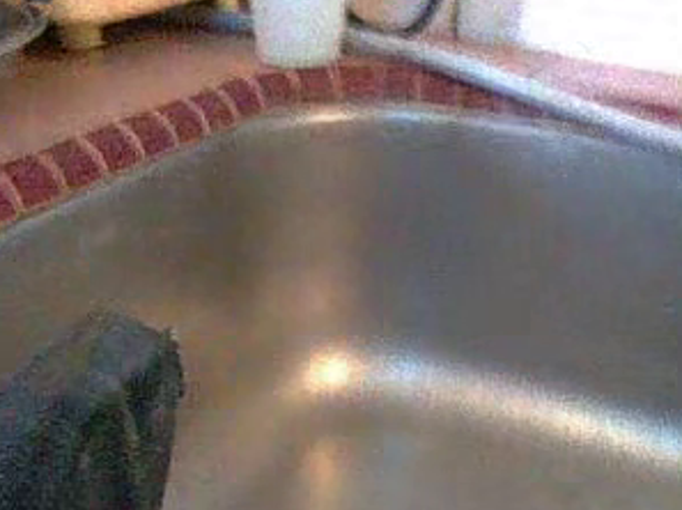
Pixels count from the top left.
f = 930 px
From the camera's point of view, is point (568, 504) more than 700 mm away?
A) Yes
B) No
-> B) No
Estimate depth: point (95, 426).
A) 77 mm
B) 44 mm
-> A) 77 mm
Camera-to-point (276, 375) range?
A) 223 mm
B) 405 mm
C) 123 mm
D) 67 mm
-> B) 405 mm
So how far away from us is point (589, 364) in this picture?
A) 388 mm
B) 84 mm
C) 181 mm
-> A) 388 mm
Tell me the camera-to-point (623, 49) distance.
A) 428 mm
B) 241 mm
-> A) 428 mm
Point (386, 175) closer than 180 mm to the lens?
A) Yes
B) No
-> B) No
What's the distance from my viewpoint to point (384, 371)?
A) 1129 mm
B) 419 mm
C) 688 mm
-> B) 419 mm
